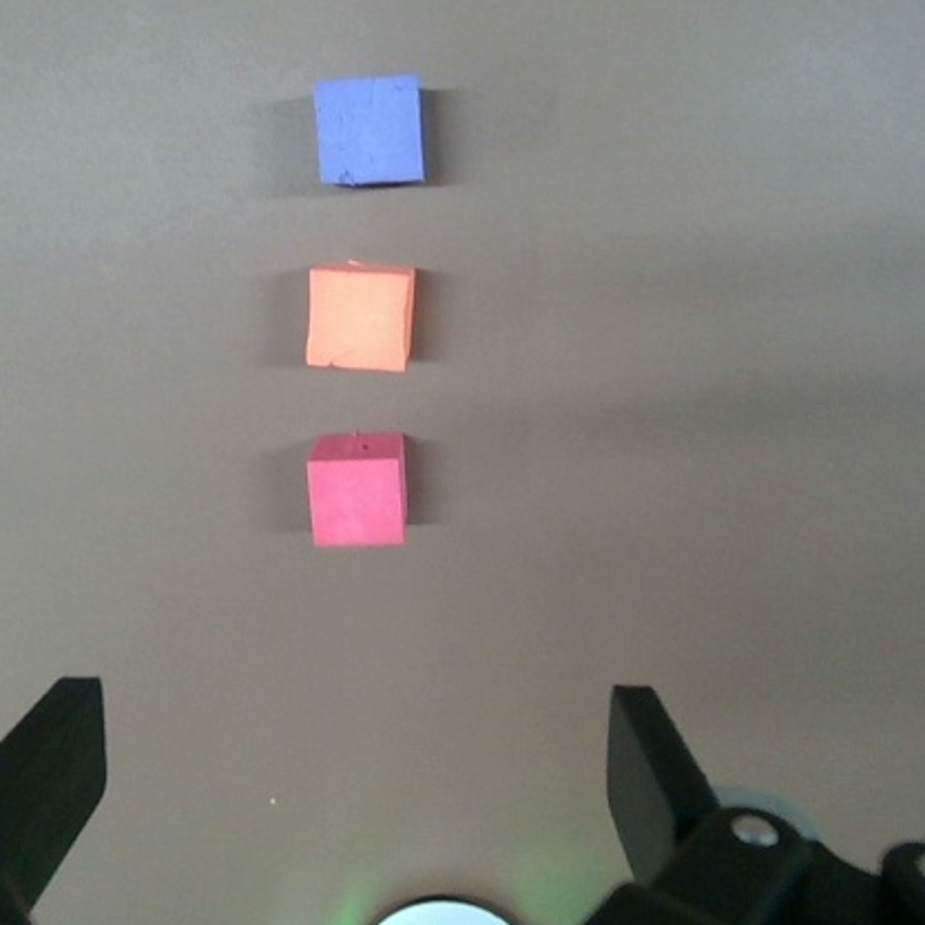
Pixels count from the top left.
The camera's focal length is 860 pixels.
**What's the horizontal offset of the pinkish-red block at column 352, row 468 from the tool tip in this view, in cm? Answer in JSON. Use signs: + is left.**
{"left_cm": 2.8}

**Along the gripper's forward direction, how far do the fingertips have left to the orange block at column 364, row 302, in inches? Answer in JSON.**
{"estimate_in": 14.7}

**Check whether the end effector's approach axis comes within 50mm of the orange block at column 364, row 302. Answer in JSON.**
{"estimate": false}

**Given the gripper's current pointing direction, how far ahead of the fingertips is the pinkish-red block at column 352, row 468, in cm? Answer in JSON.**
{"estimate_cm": 39.1}

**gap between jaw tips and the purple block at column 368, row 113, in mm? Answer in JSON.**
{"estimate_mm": 410}

